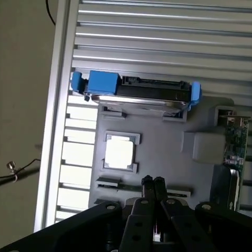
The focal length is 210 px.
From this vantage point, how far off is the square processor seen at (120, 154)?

It's roughly 12.6 in from the lens.

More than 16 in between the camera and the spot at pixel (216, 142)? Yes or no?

No

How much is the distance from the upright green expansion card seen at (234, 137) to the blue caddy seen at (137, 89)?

6.3 in

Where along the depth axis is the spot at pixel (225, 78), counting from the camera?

Depth: 12.8 in.

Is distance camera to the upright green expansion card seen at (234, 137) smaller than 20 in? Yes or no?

Yes

